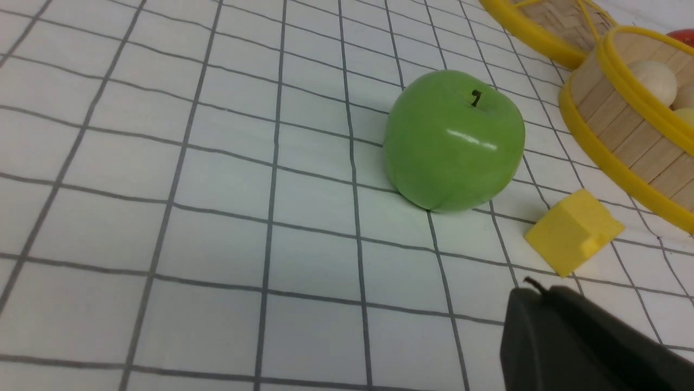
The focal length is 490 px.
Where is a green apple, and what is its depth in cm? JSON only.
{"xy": [454, 142], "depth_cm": 24.0}
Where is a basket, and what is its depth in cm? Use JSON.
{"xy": [630, 132], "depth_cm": 37.8}
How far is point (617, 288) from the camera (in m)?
0.302
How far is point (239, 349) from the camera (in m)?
0.184
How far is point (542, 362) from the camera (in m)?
0.087
